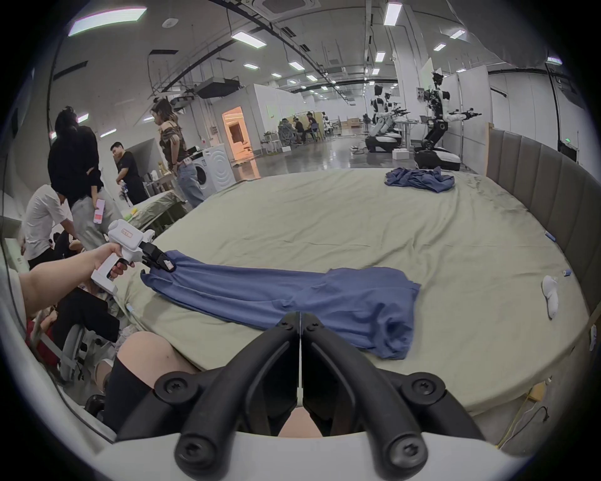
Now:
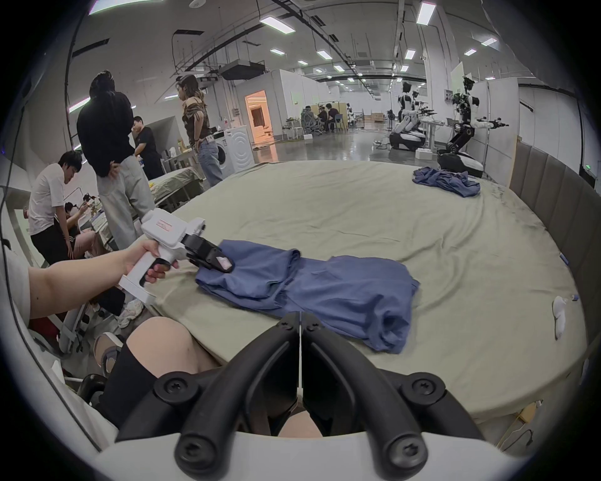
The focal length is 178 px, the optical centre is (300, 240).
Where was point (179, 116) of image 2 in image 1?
[158, 139]
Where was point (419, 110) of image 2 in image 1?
[393, 111]
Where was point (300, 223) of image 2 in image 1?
[273, 239]
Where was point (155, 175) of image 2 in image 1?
[139, 200]
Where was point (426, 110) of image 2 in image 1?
[399, 110]
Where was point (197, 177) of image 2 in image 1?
[179, 199]
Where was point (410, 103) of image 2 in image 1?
[383, 105]
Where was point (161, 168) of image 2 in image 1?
[145, 192]
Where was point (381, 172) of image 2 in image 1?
[354, 178]
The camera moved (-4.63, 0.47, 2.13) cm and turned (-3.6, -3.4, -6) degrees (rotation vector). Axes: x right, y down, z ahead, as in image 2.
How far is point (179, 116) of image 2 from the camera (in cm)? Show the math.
Same point in image 1: (158, 139)
Lens distortion: too large to triangulate
Depth by eye ~ 468.7 cm
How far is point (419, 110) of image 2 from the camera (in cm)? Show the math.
Same point in image 1: (393, 111)
Lens distortion: too large to triangulate
Depth by eye ~ 253.2 cm
